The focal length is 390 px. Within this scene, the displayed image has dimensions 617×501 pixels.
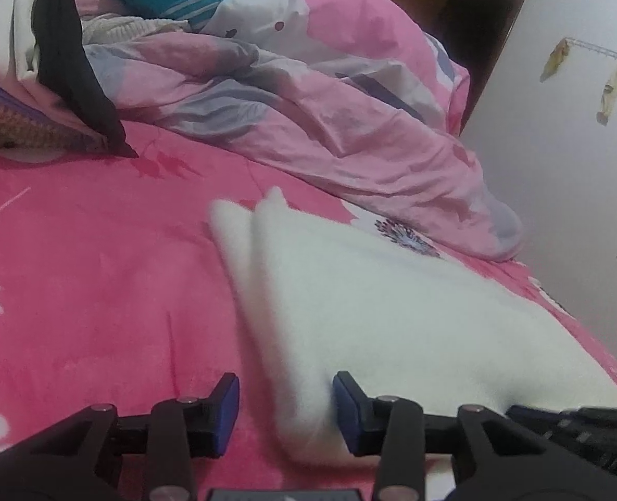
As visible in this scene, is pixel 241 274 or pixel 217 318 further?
pixel 241 274

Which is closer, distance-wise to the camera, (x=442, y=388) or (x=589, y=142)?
(x=442, y=388)

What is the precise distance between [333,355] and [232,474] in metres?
0.069

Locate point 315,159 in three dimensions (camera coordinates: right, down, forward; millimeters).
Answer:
(13, -148, 622)

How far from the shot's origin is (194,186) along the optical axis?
394mm

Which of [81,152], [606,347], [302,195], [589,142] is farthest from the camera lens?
[589,142]

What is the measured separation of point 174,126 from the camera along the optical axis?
0.566m

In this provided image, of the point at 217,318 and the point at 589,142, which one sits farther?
the point at 589,142

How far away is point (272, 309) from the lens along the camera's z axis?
188mm

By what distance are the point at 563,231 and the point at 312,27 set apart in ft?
4.979

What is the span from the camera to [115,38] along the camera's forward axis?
1.815 feet

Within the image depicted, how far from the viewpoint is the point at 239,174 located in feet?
1.655

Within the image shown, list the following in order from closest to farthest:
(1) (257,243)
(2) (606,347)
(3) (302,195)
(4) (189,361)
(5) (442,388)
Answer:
(4) (189,361)
(5) (442,388)
(1) (257,243)
(3) (302,195)
(2) (606,347)

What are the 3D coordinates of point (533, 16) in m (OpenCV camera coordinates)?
(1.408, -1.493, 1.781)

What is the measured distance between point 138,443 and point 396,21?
906 mm

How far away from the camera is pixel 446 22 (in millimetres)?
2415

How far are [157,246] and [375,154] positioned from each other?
55.2 cm

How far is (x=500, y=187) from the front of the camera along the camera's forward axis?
1904 millimetres

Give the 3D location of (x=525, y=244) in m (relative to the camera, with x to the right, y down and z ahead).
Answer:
(1.083, -0.056, 1.721)

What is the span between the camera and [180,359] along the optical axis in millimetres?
158

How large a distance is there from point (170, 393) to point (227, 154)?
0.472 meters

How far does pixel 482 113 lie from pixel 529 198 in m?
0.651

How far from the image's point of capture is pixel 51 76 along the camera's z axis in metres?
0.242
